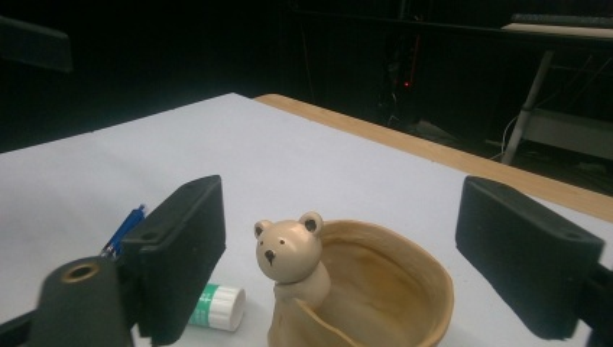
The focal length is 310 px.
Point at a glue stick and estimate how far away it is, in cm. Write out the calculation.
Pixel: (220, 307)
Endpoints: (214, 326), (221, 285)
Apparent span = √((221 - 214)² + (326 - 285)²) = 42 px
Physical span ≈ 2.4 cm
Depth = focal length × physical span / apparent span = 310 × 2.4 / 42 = 17.7 cm
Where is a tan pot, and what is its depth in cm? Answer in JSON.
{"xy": [386, 307], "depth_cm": 18.3}
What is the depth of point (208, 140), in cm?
42.3
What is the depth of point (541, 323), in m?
0.070
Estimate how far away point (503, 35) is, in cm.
91.2
